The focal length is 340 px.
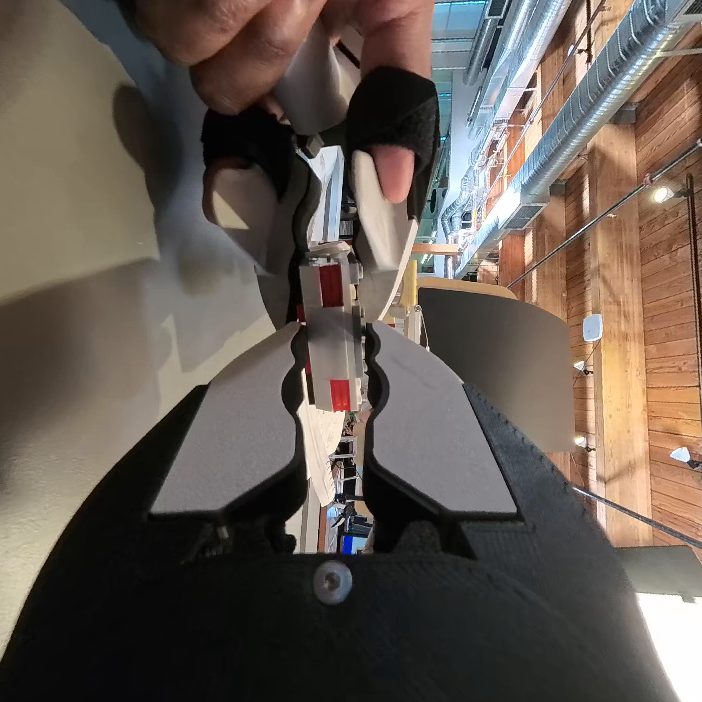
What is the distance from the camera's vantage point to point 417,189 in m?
0.142

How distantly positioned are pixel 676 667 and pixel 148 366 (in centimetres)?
79.8

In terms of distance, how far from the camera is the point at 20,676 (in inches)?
1.70

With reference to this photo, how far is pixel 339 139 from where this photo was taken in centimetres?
16.5

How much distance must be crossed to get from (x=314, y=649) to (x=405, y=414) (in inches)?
1.99

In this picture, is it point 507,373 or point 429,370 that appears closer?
point 429,370

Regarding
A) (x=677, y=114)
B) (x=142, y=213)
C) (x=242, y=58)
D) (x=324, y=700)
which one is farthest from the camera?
(x=677, y=114)

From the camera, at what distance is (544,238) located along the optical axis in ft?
15.268

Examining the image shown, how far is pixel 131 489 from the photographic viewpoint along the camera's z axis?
0.066 m

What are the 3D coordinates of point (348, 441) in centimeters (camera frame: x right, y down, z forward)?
(-2.1, 53.1, 201.8)

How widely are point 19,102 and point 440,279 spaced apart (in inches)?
24.84

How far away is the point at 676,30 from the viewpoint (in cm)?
218.0

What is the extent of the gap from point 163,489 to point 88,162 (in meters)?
0.098

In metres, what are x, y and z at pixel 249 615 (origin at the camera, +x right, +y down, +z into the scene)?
(-0.014, 0.036, 0.046)

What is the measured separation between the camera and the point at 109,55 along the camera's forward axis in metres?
0.102

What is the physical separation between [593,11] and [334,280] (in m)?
5.781

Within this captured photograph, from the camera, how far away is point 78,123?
0.093 metres

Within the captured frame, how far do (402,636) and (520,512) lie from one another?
0.106 feet

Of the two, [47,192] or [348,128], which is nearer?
[47,192]

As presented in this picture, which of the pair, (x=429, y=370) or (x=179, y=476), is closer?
(x=179, y=476)

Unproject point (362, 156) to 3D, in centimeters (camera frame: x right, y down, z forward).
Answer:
(0.3, -6.5, 11.2)

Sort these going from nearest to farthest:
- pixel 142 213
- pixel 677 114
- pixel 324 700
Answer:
1. pixel 324 700
2. pixel 142 213
3. pixel 677 114

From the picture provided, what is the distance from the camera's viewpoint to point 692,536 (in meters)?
2.716
